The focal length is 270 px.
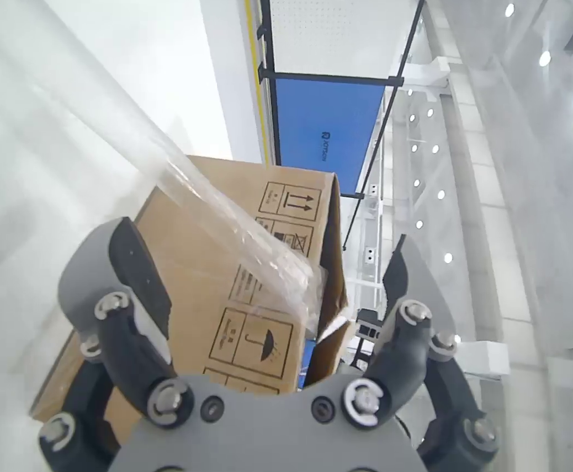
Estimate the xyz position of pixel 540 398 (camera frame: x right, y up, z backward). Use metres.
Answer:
(4.335, -2.804, -4.414)

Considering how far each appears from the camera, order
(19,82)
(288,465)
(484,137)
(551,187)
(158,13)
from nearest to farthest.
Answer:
(288,465), (19,82), (158,13), (551,187), (484,137)

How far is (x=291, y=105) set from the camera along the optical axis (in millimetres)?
2413

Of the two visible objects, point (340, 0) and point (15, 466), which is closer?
point (15, 466)

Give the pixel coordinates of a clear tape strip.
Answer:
(217, 207)

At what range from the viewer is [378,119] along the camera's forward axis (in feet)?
7.762

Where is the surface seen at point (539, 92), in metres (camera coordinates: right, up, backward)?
(4.444, 2.501, -4.413)

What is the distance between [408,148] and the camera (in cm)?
675.3

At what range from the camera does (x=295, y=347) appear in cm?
17.7

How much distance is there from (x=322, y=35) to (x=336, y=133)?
0.880 metres

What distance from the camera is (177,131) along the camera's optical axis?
254 millimetres

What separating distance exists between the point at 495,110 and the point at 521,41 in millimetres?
1340

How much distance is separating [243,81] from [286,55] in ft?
1.643

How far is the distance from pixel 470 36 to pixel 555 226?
440.5 centimetres

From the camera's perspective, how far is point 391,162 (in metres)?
6.681

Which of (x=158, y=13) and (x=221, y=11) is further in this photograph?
(x=221, y=11)

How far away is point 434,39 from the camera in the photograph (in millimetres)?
5634

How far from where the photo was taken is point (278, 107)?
2.469 metres
